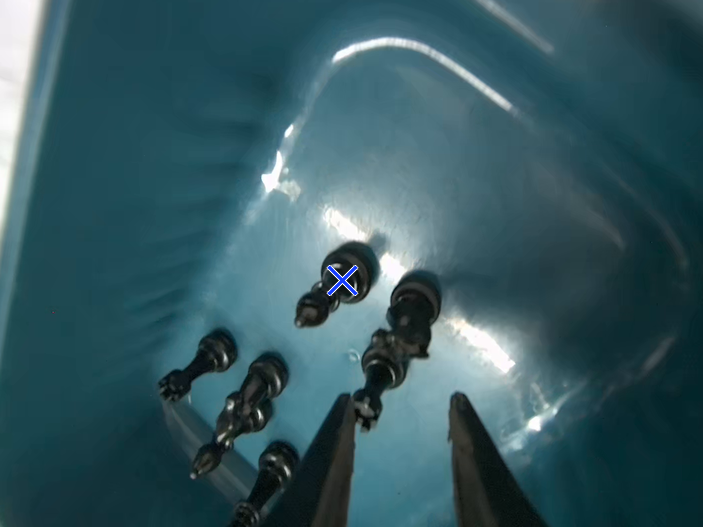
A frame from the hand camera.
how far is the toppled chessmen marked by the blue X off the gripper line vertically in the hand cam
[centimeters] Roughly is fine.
up by 2 centimeters
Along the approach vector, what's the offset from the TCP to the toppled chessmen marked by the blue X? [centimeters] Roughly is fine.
3 centimeters
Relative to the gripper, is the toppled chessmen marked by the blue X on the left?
yep
